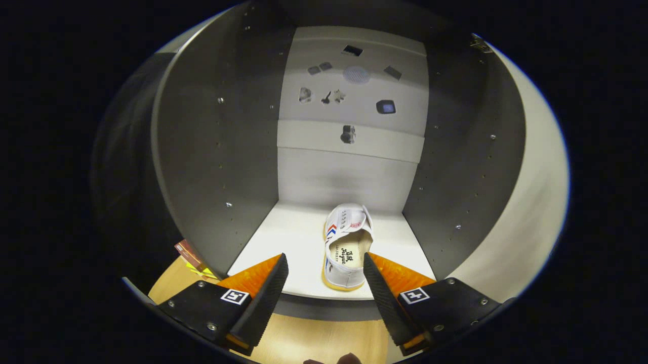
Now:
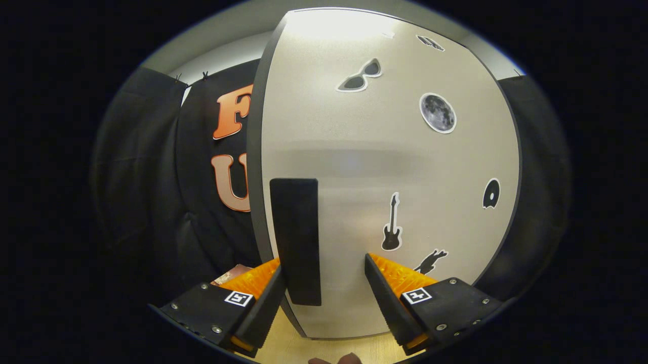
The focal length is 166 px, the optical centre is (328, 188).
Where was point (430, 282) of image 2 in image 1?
on the gripper
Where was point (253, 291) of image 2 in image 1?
on the gripper
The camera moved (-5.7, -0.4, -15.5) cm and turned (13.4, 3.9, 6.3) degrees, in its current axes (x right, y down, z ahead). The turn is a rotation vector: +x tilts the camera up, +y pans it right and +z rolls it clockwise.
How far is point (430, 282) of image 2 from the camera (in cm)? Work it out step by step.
Match in image 1: it moves with the camera, so can't triangulate
Depth ≈ 7.9 cm
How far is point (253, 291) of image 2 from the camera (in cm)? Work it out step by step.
Match in image 1: it moves with the camera, so can't triangulate
Depth ≈ 7.8 cm
